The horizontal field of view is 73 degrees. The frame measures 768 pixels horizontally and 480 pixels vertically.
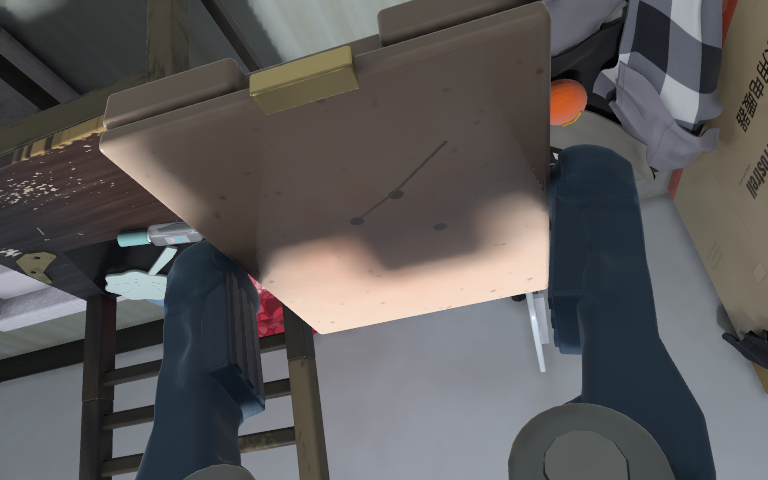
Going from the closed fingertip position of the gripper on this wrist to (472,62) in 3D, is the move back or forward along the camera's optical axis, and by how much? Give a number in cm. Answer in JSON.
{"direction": "back", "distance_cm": 4.7}

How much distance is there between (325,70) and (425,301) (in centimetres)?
9.0

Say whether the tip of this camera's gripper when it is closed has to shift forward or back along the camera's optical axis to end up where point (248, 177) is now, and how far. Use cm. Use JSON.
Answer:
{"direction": "back", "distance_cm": 3.0}

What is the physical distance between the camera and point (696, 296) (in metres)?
1.58

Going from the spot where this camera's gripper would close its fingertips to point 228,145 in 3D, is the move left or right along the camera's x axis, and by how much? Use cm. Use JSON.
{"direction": "left", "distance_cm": 2.7}

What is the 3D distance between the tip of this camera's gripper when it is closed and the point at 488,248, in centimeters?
2.4

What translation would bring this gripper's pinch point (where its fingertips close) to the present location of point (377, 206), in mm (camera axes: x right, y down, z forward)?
(-3, -5, -18)

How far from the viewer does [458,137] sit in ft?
0.29

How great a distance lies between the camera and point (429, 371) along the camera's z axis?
5.636ft

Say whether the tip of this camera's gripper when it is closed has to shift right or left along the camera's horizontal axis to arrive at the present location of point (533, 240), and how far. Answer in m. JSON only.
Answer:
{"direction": "right", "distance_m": 0.034}

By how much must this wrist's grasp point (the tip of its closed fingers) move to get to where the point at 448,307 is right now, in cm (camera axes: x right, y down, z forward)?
(1.8, 2.2, 3.4)

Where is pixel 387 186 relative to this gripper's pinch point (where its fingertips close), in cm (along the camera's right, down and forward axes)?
(-0.1, -0.8, -2.3)

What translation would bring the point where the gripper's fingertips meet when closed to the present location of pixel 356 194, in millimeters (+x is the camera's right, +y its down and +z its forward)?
(-7, -7, -22)

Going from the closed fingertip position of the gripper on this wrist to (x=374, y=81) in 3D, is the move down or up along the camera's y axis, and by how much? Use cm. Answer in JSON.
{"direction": "up", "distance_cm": 2.1}

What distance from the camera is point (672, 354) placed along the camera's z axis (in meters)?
1.52

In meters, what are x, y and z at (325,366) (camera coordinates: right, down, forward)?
(-0.206, 0.445, 1.838)

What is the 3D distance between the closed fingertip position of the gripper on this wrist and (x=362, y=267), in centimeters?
1.2

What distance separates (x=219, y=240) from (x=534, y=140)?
0.07m

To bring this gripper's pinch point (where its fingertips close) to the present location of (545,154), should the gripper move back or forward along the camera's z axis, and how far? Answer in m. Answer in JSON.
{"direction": "back", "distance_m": 0.026}

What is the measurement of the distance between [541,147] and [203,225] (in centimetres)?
6.7
